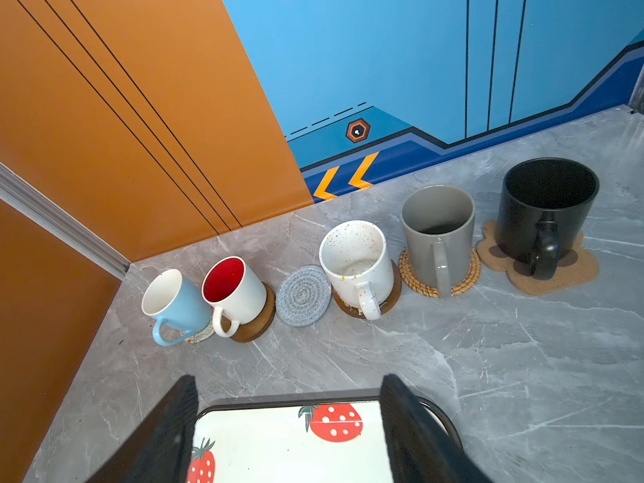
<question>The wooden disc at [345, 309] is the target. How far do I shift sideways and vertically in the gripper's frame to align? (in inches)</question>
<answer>It's 3.4in right and 7.7in down in the gripper's frame.</answer>
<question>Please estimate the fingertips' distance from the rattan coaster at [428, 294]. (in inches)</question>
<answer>13.8in from the fingertips.</answer>
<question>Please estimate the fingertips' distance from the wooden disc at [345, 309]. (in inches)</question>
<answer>13.2in from the fingertips.</answer>
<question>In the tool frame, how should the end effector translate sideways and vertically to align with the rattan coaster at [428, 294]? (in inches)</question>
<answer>Go 7.8in right and 6.2in down.</answer>
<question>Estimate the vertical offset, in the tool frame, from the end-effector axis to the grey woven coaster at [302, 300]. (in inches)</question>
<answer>Move the gripper 8.5in down.</answer>
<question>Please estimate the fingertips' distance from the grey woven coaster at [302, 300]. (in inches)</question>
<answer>14.7in from the fingertips.</answer>
